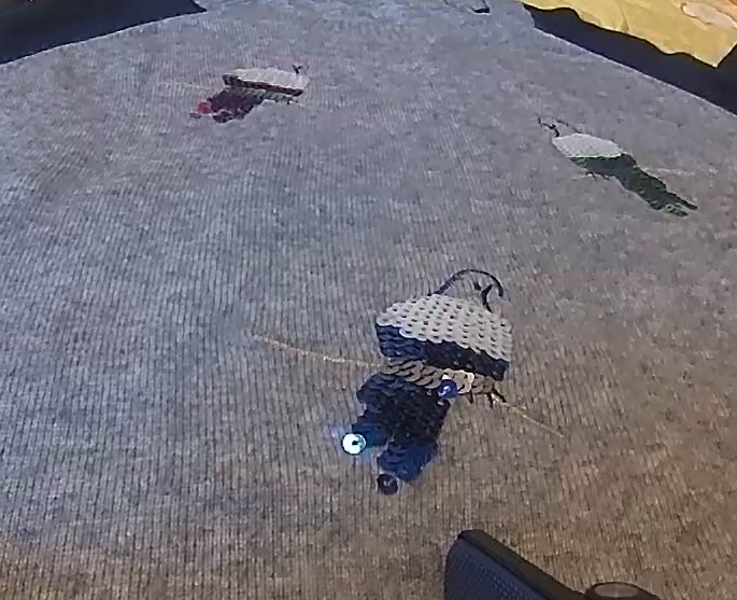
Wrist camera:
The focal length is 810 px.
Along the viewing direction, how far away is pixel (80, 460)? Measure in millimeters. No need to be exact. Number only.
Answer:
149
Farther one, pixel (597, 544) or pixel (64, 235)?
Answer:
pixel (64, 235)
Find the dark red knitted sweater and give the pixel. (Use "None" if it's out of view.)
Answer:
None
Find a small grey knit sweater and give the pixel. (Use "None" if it's out of view.)
Answer:
(157, 281)
